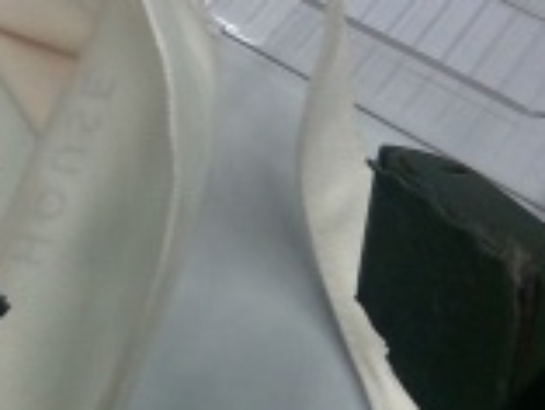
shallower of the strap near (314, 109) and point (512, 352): point (512, 352)
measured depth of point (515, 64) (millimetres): 225
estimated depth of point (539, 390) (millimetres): 81
